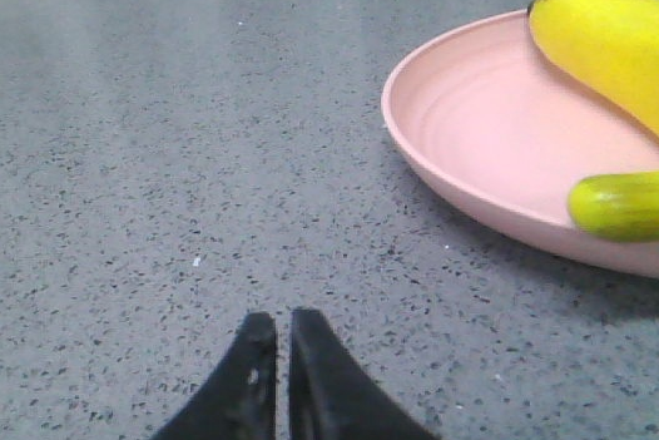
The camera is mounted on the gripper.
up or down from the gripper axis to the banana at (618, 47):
up
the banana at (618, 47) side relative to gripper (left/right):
right
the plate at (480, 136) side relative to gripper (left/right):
right
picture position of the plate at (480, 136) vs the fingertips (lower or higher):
higher
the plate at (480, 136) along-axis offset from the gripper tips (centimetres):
16
